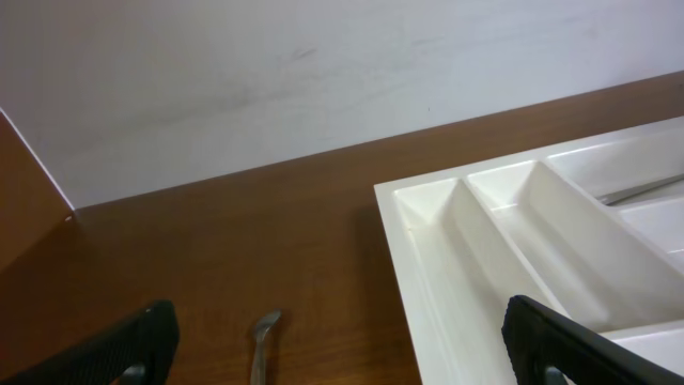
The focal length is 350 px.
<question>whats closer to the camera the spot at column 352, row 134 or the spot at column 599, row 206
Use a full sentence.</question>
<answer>Out of the spot at column 352, row 134 and the spot at column 599, row 206, closest to the camera is the spot at column 599, row 206.</answer>
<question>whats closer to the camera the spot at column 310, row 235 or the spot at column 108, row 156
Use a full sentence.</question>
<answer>Out of the spot at column 310, row 235 and the spot at column 108, row 156, closest to the camera is the spot at column 310, row 235.</answer>
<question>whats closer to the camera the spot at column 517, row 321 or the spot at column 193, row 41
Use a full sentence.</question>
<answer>Out of the spot at column 517, row 321 and the spot at column 193, row 41, closest to the camera is the spot at column 517, row 321.</answer>
